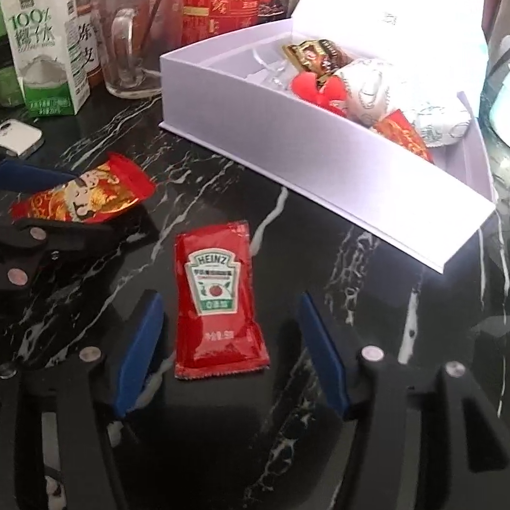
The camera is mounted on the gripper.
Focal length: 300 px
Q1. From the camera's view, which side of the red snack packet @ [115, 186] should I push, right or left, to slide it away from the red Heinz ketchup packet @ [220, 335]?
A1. right

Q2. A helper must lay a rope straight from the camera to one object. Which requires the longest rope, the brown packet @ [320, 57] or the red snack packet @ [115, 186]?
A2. the brown packet

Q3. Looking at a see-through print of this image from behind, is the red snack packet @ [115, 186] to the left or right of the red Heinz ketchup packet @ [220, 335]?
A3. right

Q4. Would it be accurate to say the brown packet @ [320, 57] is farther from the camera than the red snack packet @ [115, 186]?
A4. yes

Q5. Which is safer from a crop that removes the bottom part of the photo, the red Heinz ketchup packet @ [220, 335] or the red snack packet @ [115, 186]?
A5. the red snack packet

